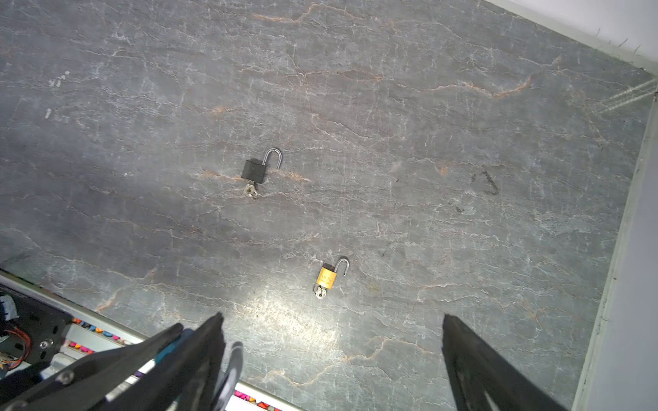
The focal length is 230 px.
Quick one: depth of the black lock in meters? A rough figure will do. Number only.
0.36
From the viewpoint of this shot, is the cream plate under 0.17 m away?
no cream plate visible
